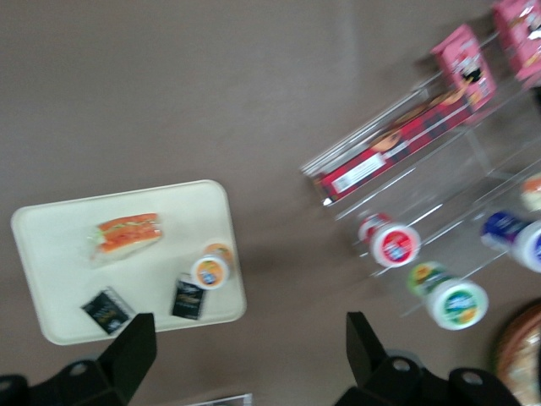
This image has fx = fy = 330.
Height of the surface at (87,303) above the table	0.020 m
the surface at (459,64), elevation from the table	0.069 m
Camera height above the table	0.568 m
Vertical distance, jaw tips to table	0.424 m
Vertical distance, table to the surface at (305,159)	0.000 m
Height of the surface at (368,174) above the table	0.112 m
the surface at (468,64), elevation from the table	0.069 m
